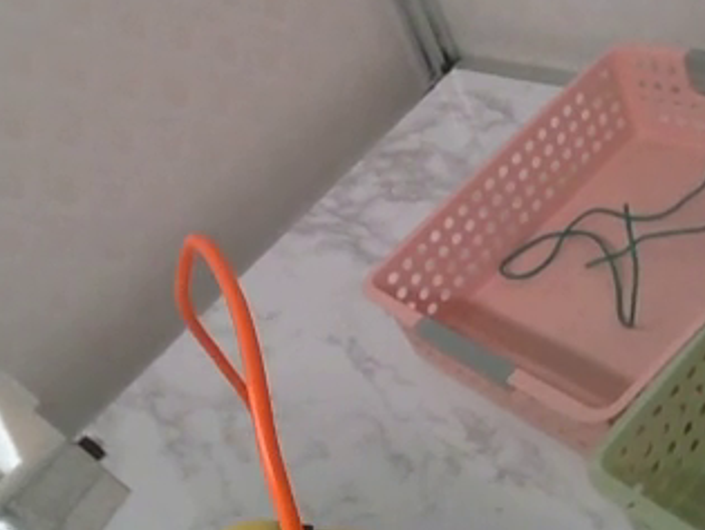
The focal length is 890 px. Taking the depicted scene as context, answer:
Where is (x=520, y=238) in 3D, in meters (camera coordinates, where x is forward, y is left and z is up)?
(0.690, -0.128, 0.021)

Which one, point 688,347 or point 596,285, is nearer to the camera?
point 688,347

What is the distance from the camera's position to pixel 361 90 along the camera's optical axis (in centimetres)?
93.9

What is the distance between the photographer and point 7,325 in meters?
0.747

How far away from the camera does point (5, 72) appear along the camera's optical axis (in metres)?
0.680

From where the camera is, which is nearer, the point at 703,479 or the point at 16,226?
the point at 703,479

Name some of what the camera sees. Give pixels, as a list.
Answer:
- orange cable (247, 387)

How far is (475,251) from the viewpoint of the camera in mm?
665

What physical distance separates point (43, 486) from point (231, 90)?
0.652 metres

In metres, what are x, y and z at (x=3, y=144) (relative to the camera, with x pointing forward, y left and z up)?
(0.696, 0.284, 0.098)

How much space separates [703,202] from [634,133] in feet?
0.333

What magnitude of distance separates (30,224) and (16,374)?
0.137 meters

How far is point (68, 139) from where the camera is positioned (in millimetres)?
733

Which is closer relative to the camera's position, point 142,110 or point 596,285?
point 596,285

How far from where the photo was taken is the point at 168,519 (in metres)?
0.646

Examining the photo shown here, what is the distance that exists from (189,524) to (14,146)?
332mm

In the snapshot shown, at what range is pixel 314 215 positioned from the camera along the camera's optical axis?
84.0 cm

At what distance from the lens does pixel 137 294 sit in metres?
0.826
